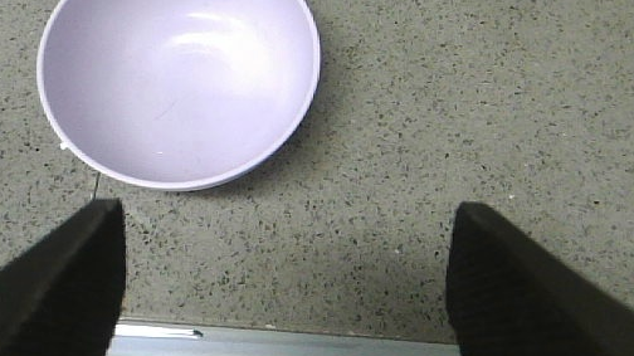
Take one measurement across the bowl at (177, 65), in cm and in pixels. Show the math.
True size: about 13.4 cm
Edges: (37, 65), (318, 65)
Size in pixels = 318 - 37 = 281 px
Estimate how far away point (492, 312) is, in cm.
9.9
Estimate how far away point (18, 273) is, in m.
0.087
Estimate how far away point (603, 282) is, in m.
0.317
